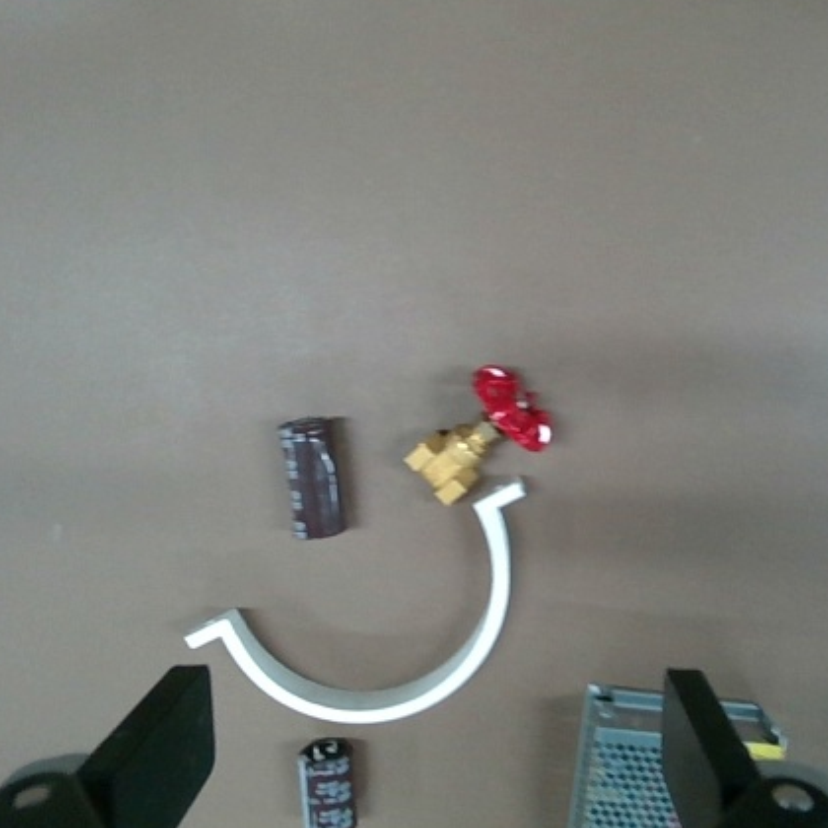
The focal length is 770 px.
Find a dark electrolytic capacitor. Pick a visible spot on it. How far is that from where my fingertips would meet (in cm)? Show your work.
Where the fingertips would meet: pixel (437, 709), depth ≈ 16.4 cm
Dark electrolytic capacitor: pixel (312, 478), depth ≈ 39.9 cm
Ahead = object depth − fingertip depth = 39.9 − 16.4 = 23.5 cm
Right of the fingertips ≈ -8.0 cm
Down from the fingertips ≈ -3.2 cm
Total distance = √(ahead² + right² + down²) = √(23.5² + (-8.0)² + (-3.2)²) = 25.0 cm
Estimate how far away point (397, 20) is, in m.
0.400
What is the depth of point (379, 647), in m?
0.433
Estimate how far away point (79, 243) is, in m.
0.411
